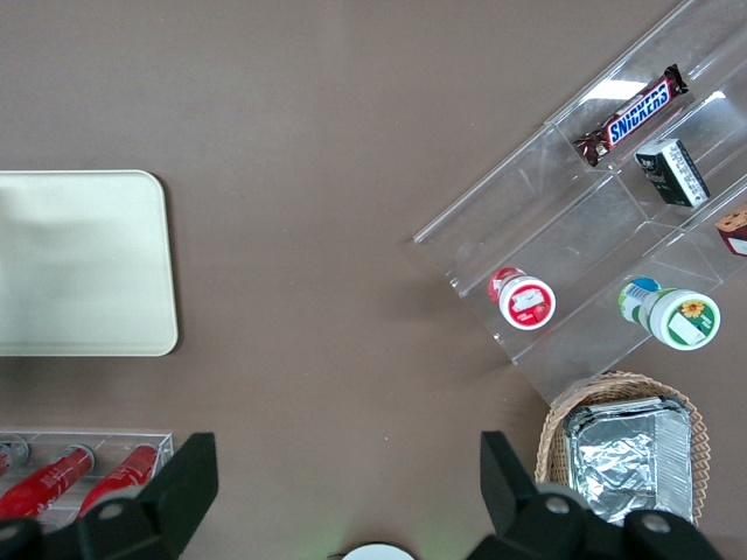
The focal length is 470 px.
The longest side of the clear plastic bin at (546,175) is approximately 0.218 meters.
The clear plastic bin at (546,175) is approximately 0.095 meters in width.
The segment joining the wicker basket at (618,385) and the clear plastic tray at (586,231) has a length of 0.202 meters.
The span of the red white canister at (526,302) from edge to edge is 0.048 meters.
